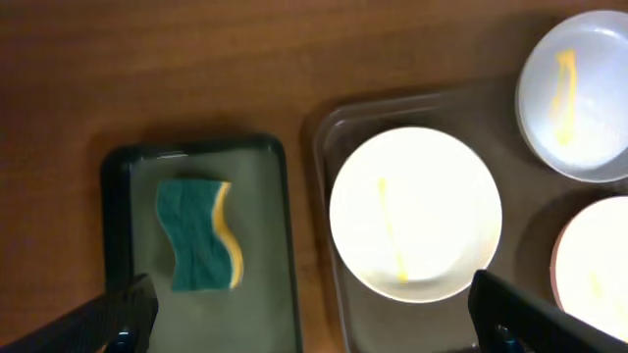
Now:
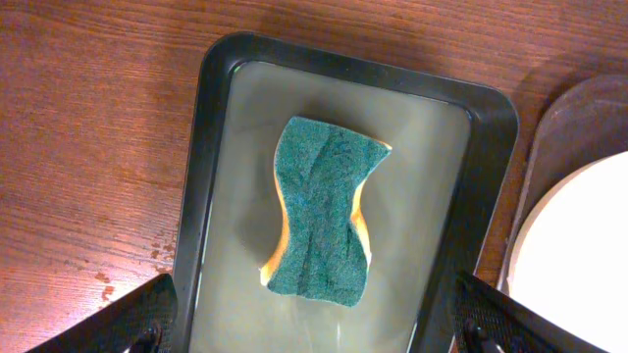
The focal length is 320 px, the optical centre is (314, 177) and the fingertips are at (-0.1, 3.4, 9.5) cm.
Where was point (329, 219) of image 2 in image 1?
[196, 236]
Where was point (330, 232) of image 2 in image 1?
[199, 244]
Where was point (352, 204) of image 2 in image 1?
[212, 223]
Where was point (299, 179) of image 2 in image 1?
[175, 218]
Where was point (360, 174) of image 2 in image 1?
[208, 204]
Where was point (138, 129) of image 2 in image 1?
[80, 220]
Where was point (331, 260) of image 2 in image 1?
[207, 261]
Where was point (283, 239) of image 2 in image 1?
[175, 258]
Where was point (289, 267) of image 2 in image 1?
[181, 274]
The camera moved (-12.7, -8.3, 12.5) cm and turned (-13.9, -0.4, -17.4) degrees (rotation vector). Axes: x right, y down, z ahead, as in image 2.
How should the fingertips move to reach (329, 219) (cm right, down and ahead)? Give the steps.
Match in image 1: (196, 236)
Lens distortion: small
Corrected for the turn = (196, 236) rotated by (13.9, 0.4, 17.4) degrees = (198, 121)
Shift in x = 198 - 329 = -131 px
Pixels from centre = 198 - 314 = -116 px
Depth = (focal length * move right - pixels from centre * move ahead) / shift = (320 * (-12.7) - (-116) * 12.5) / (-131) = (-4064 - (-1450)) / (-131) = -2614 / (-131) = 20.0 cm
Right of the camera = (x - centre x) * depth / focal length = (329 - 314) * 20.0 / 320 = 0.9 cm
Down from the camera = (y - centre y) * depth / focal length = (219 - 177) * 20.0 / 320 = 2.6 cm
Offset = (right, down, depth) - fingertips = (0.9, 2.6, 20.0) - (-0.1, 3.4, 9.5) = (1.0, -0.8, 10.5) cm
Between the fingers? no
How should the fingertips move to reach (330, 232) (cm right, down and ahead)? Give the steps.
Match in image 1: (199, 244)
Lens distortion: small
Corrected for the turn = (199, 244) rotated by (13.9, 0.4, 17.4) degrees = (199, 130)
Shift in x = 199 - 330 = -131 px
Pixels from centre = 199 - 314 = -115 px
Depth = (focal length * move right - pixels from centre * move ahead) / shift = (320 * (-12.7) - (-115) * 12.5) / (-131) = (-4064 - (-1437.5)) / (-131) = -2626.5 / (-131) = 20.0 cm
Right of the camera = (x - centre x) * depth / focal length = (330 - 314) * 20.0 / 320 = 1.0 cm
Down from the camera = (y - centre y) * depth / focal length = (232 - 177) * 20.0 / 320 = 3.4 cm
Offset = (right, down, depth) - fingertips = (1.0, 3.4, 20.0) - (-0.1, 3.4, 9.5) = (1.1, 0.0, 10.5) cm
Between the fingers? no
